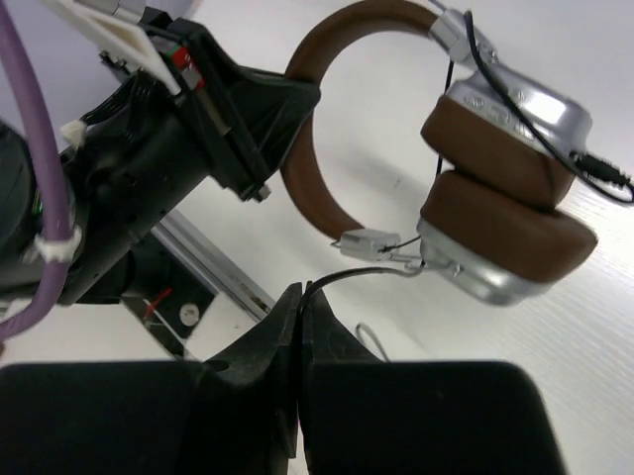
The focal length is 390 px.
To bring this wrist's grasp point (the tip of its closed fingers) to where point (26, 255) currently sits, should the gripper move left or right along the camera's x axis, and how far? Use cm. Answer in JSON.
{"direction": "left", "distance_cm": 8.7}

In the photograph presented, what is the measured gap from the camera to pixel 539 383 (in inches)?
12.90

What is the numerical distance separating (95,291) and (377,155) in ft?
1.09

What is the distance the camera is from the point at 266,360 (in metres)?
0.08

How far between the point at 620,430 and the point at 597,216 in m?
0.17

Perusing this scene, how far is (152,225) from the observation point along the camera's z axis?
207 mm

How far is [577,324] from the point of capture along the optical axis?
32.3 cm

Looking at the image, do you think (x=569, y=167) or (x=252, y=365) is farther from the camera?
(x=569, y=167)

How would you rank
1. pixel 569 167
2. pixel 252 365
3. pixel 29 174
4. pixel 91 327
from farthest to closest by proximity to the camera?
pixel 91 327, pixel 569 167, pixel 29 174, pixel 252 365

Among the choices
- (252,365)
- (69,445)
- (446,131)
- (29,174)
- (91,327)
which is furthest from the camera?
(91,327)

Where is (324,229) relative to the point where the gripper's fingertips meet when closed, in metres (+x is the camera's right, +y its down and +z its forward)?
(0.009, -0.027, 0.123)

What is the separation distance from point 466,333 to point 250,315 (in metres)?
0.24

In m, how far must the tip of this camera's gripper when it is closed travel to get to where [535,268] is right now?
0.10

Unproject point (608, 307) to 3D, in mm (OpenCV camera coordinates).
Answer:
(236, 55, 316)

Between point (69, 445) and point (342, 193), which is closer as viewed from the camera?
point (69, 445)

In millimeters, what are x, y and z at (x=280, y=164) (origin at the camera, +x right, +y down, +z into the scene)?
(-24, -49, 252)

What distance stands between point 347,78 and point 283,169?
232 mm

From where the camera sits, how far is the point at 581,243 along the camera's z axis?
0.530 feet

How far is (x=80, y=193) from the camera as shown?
16.9 centimetres

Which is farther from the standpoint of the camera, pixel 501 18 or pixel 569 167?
pixel 501 18

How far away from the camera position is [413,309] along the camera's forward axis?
0.38 meters

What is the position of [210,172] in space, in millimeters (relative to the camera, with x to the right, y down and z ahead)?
(-61, -38, 220)

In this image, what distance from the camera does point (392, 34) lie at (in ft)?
1.43

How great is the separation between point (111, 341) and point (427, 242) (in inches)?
20.28

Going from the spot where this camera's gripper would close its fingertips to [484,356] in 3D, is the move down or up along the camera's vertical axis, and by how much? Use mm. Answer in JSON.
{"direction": "down", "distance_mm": 85}

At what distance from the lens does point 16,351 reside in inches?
25.18
